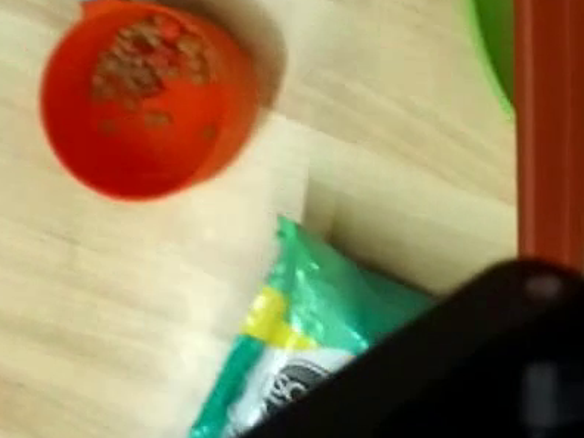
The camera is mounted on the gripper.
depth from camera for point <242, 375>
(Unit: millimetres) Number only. 456
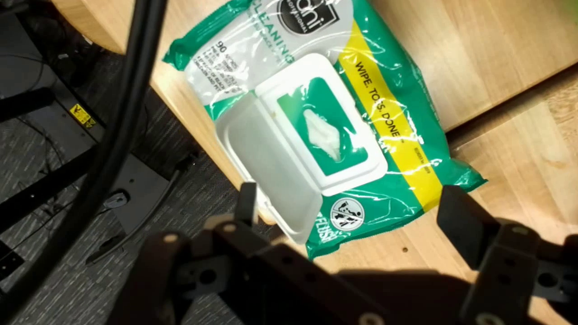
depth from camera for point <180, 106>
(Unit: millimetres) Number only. 306
